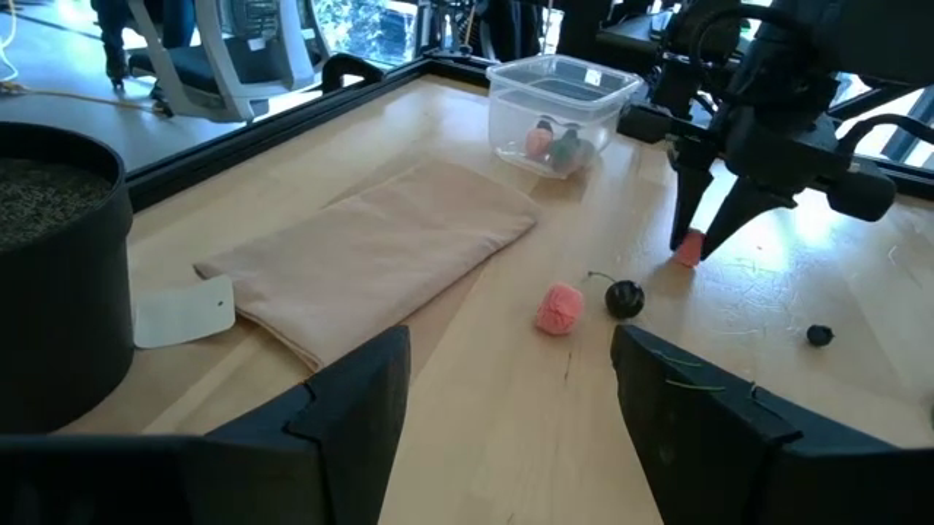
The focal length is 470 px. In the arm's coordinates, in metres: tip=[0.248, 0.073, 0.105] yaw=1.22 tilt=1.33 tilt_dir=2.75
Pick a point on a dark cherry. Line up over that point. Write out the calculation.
Dark cherry: pixel (625, 298)
Where the gripper would land: below the picture
Error right in the picture ≈ 0.106 m
Error up in the picture ≈ 0.163 m
Picture right, in the arm's axes = (cos(yaw), sin(yaw)) = (cos(1.22), sin(1.22)) = (0.344, 0.939)
Picture up, in the arm's axes = (-sin(yaw), cos(yaw)) = (-0.939, 0.344)
Move = error right × picture right + error up × picture up = 0.106 × (0.344, 0.939) + 0.163 × (-0.939, 0.344) = (-0.117, 0.156) m
Target = tip + move = (0.248, 0.073) + (-0.117, 0.156) = (0.131, 0.229) m
Distance to move = √((-0.117)² + 0.156²) = 0.195 m
Already lined up (within 0.02 m)? 0.195 ≥ 0.02, so no
